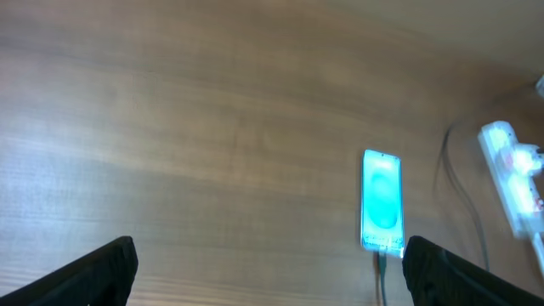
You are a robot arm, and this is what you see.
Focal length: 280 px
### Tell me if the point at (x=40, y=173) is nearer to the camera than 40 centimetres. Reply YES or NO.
YES

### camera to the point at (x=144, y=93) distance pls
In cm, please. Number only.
36.9

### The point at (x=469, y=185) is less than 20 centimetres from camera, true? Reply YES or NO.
NO

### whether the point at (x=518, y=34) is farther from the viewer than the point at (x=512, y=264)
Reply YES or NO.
YES

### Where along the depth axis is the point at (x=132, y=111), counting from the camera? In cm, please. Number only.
35.6

